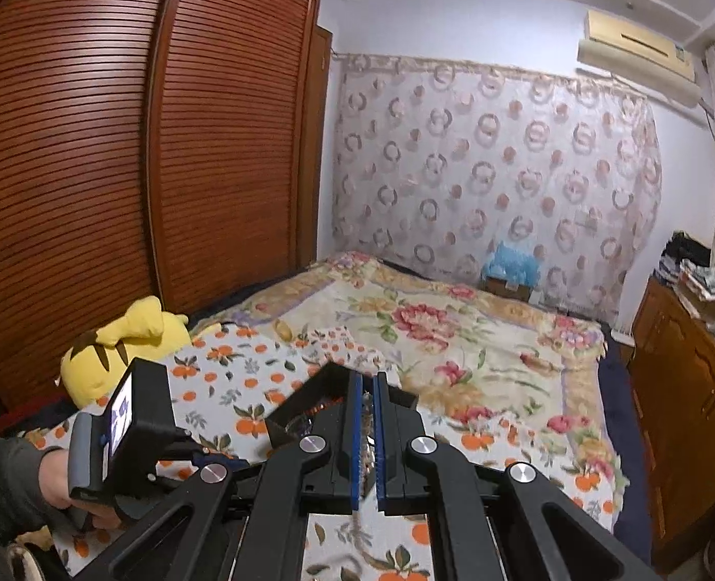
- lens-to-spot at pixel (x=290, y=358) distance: 1.6 feet
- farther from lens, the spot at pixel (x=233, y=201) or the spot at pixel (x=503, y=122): the spot at pixel (x=503, y=122)
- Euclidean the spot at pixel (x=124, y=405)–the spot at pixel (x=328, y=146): 7.8 feet
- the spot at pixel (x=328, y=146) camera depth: 7.4 feet
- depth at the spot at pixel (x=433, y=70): 5.6 feet
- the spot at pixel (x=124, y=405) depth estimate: 0.5 feet
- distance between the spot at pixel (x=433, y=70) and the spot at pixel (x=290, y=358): 6.9 feet
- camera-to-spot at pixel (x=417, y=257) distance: 7.4 feet
